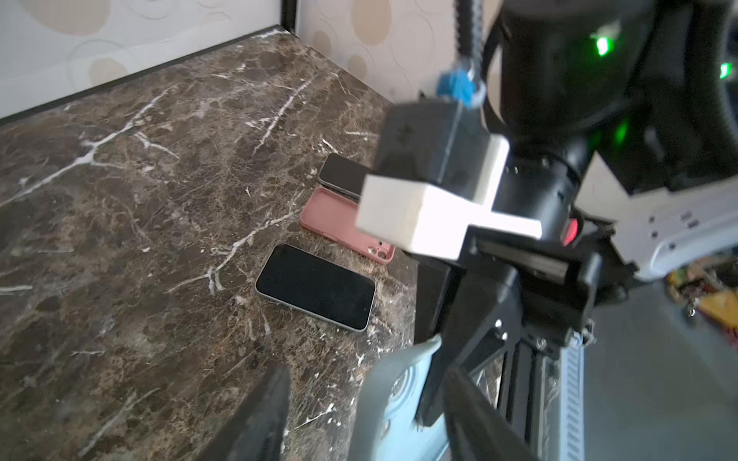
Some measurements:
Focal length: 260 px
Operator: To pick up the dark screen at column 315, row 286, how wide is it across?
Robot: 0.071 m
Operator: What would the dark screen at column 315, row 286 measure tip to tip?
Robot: 0.148 m
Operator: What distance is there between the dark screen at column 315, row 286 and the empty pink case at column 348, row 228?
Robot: 0.099 m
